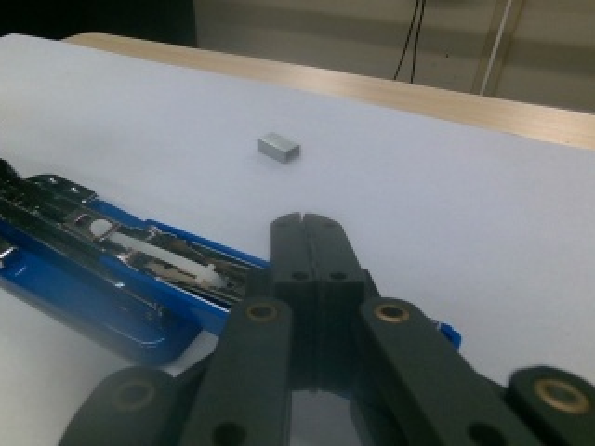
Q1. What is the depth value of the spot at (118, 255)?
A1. 5.4 inches

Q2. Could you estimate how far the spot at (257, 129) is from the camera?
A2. 10.5 inches

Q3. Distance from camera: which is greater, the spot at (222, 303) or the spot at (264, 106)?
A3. the spot at (264, 106)

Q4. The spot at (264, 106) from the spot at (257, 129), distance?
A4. 1.3 inches

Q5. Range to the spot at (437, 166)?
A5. 9.1 inches

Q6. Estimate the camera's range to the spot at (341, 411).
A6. 5.0 inches

